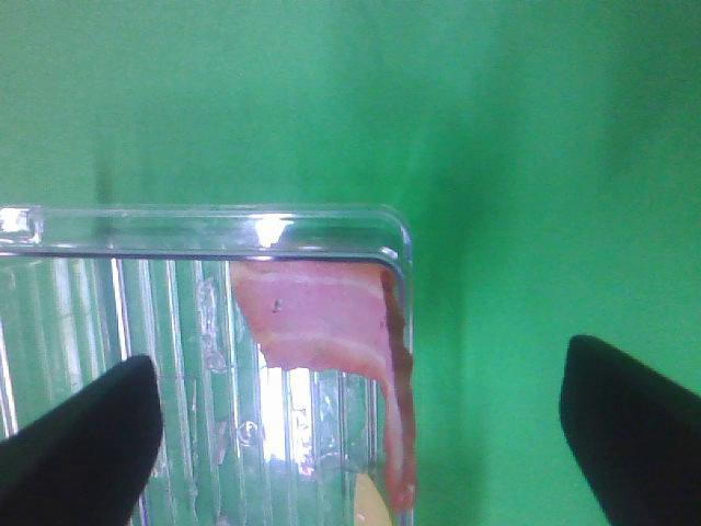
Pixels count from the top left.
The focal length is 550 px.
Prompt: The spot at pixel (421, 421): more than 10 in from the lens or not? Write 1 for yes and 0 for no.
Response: 0

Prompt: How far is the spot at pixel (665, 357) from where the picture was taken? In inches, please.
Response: 7.4 in

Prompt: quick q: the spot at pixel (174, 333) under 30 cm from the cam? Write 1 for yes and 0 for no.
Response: 1

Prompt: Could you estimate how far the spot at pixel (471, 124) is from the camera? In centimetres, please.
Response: 18.1 cm

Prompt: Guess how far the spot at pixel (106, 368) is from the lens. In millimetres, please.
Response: 227 mm

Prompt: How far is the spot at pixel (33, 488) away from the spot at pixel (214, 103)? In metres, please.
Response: 0.146 m

